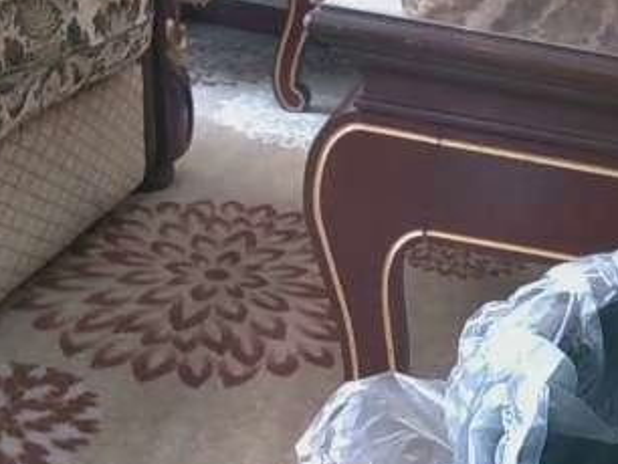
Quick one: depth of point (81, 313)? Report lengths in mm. 1115
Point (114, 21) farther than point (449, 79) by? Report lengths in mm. 430
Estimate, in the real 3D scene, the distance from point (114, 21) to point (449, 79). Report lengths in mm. 576
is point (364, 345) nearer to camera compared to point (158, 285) Yes
